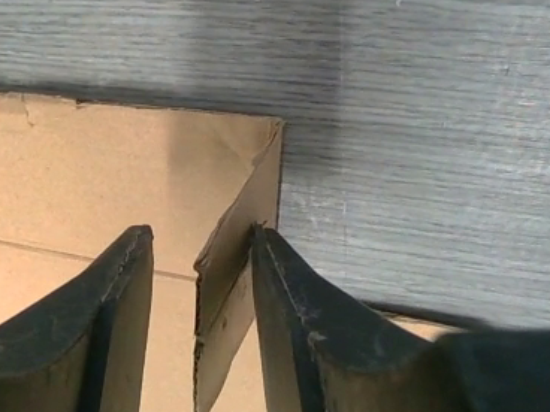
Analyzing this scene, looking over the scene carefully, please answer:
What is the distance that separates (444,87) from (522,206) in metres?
0.039

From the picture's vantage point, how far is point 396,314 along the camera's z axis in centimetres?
18.6

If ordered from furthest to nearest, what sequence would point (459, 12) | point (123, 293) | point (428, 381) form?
point (459, 12), point (123, 293), point (428, 381)

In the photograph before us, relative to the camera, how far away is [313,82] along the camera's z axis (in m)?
0.154

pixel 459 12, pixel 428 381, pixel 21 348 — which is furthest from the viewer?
pixel 459 12

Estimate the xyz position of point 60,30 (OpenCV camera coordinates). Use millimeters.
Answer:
(-61, -50, 157)

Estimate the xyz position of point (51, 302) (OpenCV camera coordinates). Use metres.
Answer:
(-0.036, 0.016, 0.093)

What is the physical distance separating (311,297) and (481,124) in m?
0.080

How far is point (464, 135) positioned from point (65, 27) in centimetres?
11.1

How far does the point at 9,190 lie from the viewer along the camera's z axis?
18.7cm

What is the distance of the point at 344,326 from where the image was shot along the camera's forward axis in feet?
0.281

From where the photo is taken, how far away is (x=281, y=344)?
0.090 m

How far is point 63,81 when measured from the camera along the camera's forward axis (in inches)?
6.50

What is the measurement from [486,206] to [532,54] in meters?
0.042

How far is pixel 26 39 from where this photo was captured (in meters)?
0.160

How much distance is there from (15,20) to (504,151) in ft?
0.452

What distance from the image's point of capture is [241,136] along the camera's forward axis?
0.539 ft

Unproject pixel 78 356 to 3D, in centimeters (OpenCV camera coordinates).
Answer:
(-2.4, 1.8, 7.1)

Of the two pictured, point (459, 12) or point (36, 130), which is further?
point (36, 130)

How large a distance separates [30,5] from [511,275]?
0.155 meters

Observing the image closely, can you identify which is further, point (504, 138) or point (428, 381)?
point (504, 138)

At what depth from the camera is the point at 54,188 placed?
0.184m
